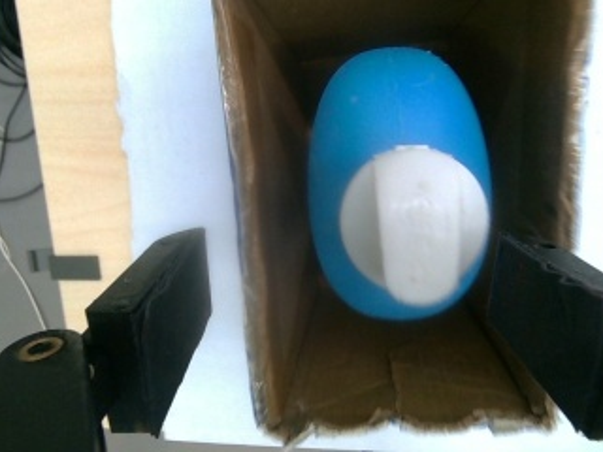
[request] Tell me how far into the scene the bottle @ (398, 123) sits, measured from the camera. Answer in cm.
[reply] 9.5 cm, roughly.
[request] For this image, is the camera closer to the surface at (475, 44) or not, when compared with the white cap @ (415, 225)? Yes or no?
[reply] no
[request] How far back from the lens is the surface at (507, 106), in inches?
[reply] About 5.8 in.
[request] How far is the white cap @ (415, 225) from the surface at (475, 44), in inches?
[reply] Straight line: 5.0 in.
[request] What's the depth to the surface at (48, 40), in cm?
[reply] The camera is 29.8 cm from the surface at (48, 40).
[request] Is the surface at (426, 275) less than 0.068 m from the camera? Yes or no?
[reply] no
